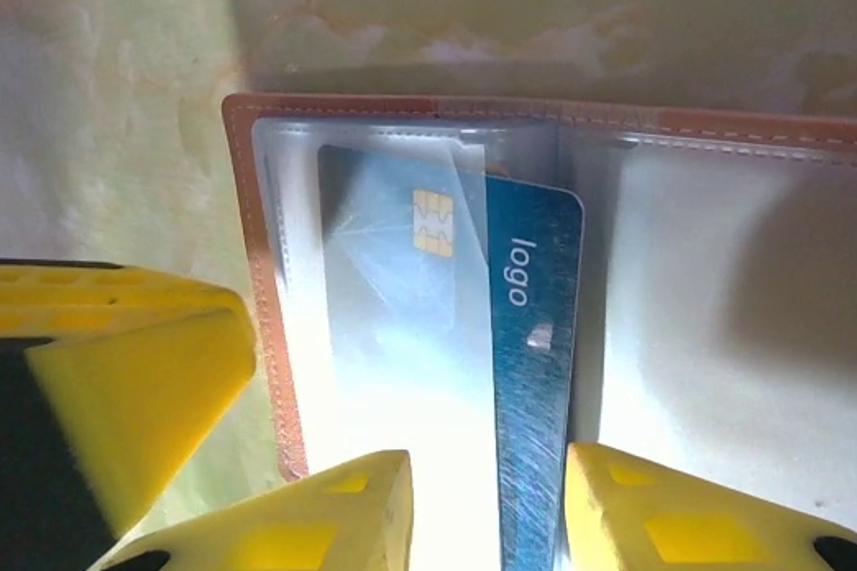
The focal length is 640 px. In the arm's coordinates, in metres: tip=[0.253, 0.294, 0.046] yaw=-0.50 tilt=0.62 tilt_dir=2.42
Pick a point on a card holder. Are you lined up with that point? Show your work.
Card holder: pixel (788, 292)
Where the gripper would land if lowered vertically: (548, 418)
Error right in the image ≈ 0.033 m
Error up in the image ≈ 0.029 m
Image right, in the arm's axes = (cos(yaw), sin(yaw)) = (cos(-0.50), sin(-0.50)) = (0.878, -0.479)
Image up, in the arm's axes = (-sin(yaw), cos(yaw)) = (0.479, 0.878)
Move = error right * image right + error up * image up = 0.033 * (0.878, -0.479) + 0.029 * (0.479, 0.878) = (0.043, 0.010) m
Target = tip + move = (0.253, 0.294) + (0.043, 0.010) = (0.296, 0.304) m
Length of the move = sqrt(0.043^2 + 0.010^2) = 0.044 m
Lined up (within 0.02 m)? 0.044 >= 0.02, so no
